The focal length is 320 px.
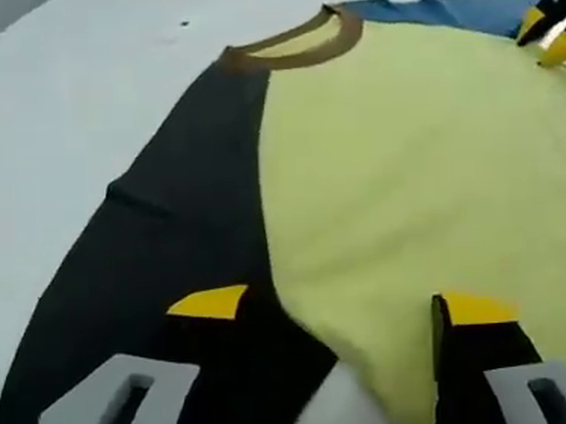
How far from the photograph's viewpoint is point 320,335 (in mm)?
121

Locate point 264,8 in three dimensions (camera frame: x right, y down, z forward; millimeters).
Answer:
(-26, -210, 287)

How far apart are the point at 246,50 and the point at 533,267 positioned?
9.79 inches

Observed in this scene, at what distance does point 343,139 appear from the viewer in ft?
0.575

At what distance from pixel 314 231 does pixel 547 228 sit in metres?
0.127

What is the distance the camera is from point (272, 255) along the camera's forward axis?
0.142m

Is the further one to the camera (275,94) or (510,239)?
(275,94)

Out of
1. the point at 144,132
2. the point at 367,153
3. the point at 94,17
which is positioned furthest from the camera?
the point at 94,17

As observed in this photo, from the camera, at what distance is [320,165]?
0.167 m

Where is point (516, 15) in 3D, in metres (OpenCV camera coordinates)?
(0.302, -0.247, 0.275)

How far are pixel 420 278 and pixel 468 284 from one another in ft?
0.077

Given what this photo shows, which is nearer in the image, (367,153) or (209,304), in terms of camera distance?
(209,304)

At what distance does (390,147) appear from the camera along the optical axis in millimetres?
169

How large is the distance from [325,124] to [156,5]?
32.3 cm

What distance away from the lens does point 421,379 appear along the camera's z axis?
0.104 metres

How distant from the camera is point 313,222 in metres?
0.149

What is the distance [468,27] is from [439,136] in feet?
0.619

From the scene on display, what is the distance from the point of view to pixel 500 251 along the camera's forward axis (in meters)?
0.130

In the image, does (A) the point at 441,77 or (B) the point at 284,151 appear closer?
(B) the point at 284,151

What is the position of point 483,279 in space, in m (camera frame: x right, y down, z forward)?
(0.089, 0.035, 0.124)

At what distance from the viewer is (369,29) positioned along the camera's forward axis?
0.802ft

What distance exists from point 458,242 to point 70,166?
23.9 centimetres

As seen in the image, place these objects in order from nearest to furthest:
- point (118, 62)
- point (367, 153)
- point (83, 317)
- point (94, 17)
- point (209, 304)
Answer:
1. point (209, 304)
2. point (83, 317)
3. point (367, 153)
4. point (118, 62)
5. point (94, 17)
